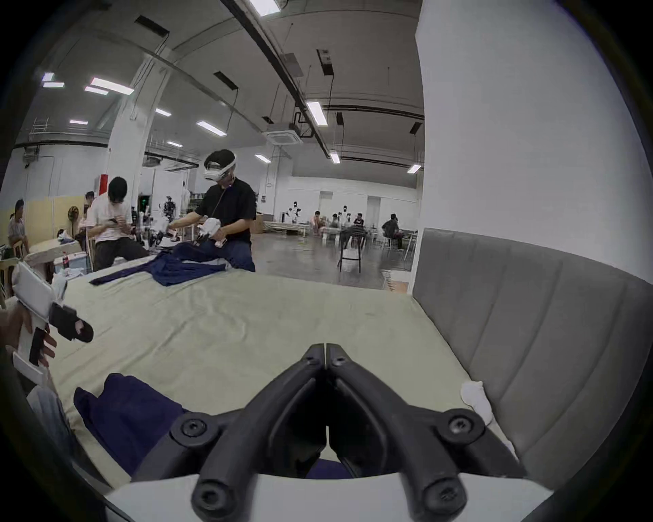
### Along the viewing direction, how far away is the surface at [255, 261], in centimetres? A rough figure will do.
344 cm.

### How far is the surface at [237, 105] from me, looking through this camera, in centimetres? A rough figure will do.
554 cm.

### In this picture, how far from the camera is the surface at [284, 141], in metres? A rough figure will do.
5.39 m.

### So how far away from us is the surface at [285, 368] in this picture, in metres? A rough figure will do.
0.42 m.

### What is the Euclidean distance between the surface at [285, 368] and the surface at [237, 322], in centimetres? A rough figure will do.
26 cm.

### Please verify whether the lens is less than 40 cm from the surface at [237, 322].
No.

